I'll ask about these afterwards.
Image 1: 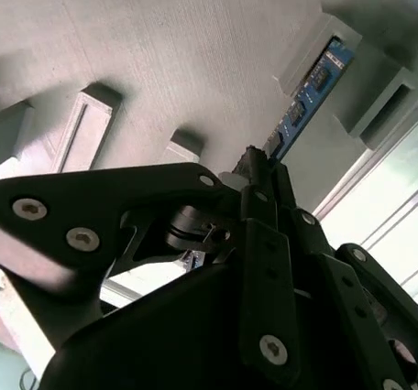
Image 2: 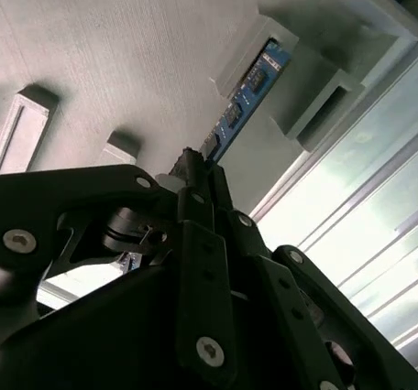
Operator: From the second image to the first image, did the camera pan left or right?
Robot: Left
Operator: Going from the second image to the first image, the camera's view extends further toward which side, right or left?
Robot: Left
